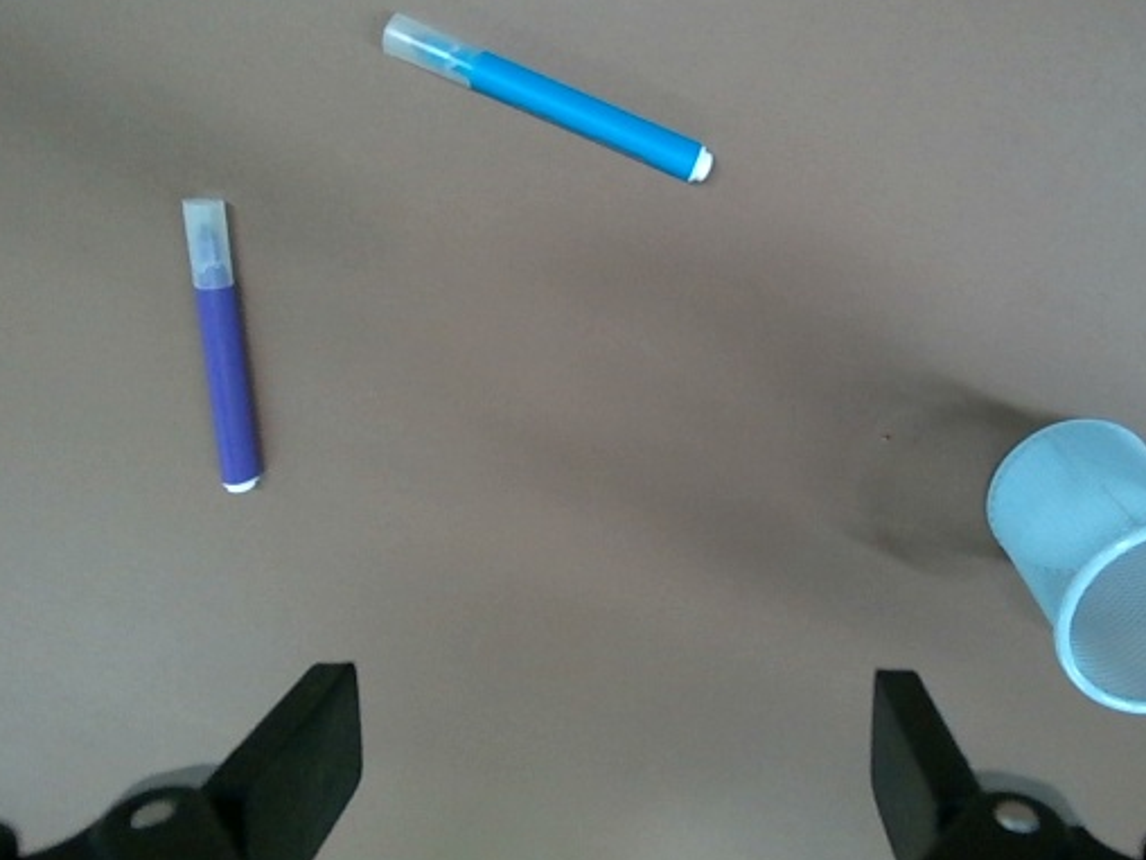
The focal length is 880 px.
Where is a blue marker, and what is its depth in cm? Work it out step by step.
Location: (411, 41)
Edges: (384, 30), (710, 169)
Size in the image = √((710 - 384)² + (169 - 30)²) = 354 px
Actual size ≈ 13.6 cm
Distance = focal length · actual size / size in the image = 880 · 13.6 / 354 = 33.8 cm
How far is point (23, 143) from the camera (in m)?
0.351
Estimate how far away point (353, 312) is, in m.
0.380
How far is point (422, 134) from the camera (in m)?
0.353
